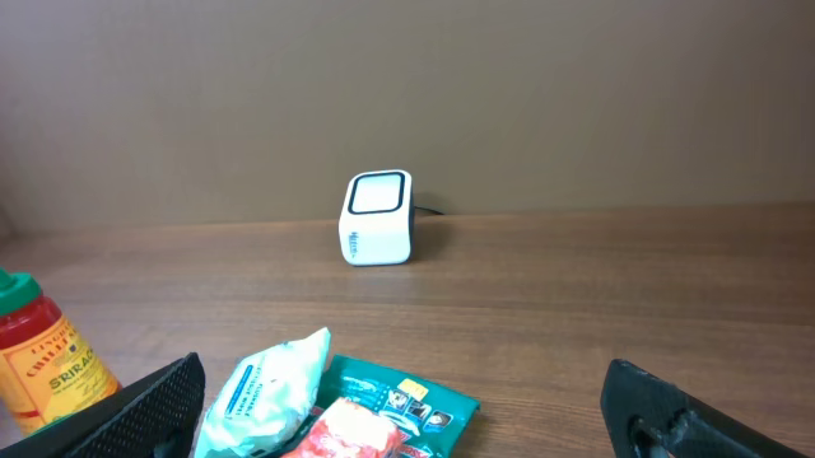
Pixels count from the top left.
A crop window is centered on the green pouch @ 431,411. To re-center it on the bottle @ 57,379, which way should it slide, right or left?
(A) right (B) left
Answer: B
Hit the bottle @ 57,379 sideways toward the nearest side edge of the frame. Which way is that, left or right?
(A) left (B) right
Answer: A
